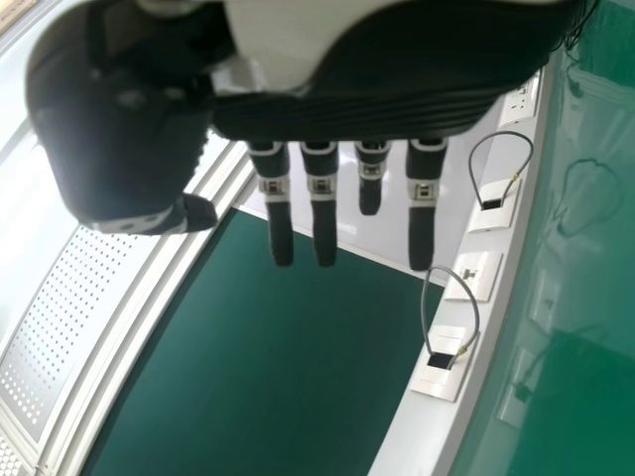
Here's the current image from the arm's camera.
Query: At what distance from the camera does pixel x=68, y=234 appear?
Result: Its depth is about 84.8 centimeters.
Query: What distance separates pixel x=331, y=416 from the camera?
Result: Close to 53.5 centimeters.
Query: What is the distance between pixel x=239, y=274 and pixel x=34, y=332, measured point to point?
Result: 60.7 centimeters
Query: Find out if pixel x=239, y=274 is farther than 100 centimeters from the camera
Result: No.
